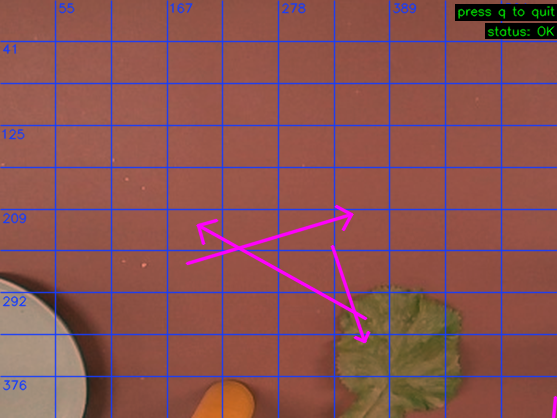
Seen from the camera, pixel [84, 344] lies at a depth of 57 cm.
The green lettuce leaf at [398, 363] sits 52 cm from the camera.
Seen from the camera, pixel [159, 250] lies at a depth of 56 cm.
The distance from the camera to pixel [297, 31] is 52 cm.
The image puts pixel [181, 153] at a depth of 55 cm.
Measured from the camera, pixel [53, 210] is 57 cm away.
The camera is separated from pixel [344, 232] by 53 cm.
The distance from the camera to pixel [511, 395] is 52 cm.
